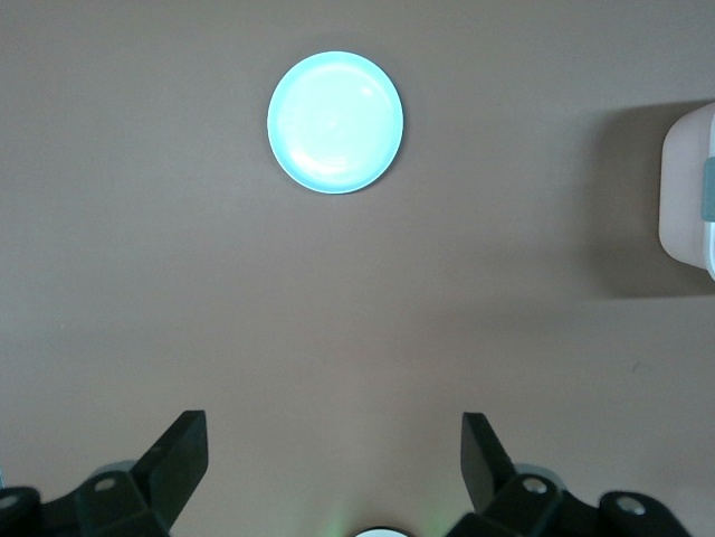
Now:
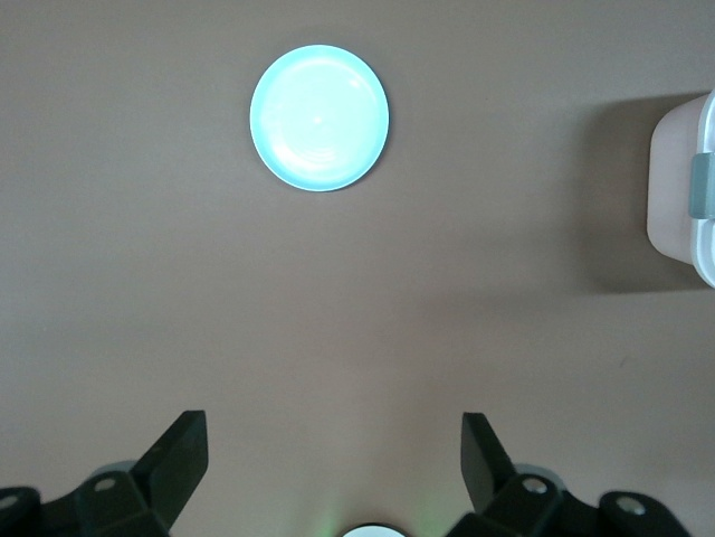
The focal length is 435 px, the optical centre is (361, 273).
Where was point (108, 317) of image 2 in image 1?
[124, 315]
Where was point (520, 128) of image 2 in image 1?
[532, 133]
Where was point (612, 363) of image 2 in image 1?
[624, 368]
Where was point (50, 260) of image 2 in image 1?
[70, 258]
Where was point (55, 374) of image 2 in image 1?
[71, 371]
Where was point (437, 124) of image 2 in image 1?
[450, 129]
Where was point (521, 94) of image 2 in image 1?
[533, 100]
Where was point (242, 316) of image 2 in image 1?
[256, 316]
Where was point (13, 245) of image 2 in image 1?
[35, 244]
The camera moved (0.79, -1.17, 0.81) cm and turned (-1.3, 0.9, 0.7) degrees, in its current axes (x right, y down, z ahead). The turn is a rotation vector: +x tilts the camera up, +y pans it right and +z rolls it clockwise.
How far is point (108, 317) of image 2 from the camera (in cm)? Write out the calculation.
In image 1: (124, 315)
Lens distortion: small
With the camera's turn undone = (124, 315) rotated by (1.3, -0.9, -0.7) degrees = (116, 308)
Disparity in y = 308 - 317 = -9 px, too small to triangulate
Estimated depth ≈ 66.2 cm
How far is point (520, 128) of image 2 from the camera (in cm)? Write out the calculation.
In image 1: (532, 133)
Lens distortion: small
With the camera's turn undone = (532, 133) rotated by (1.3, -0.9, -0.7) degrees = (524, 121)
Disparity in y = 121 - 128 = -7 px, too small to triangulate
Estimated depth ≈ 57.2 cm
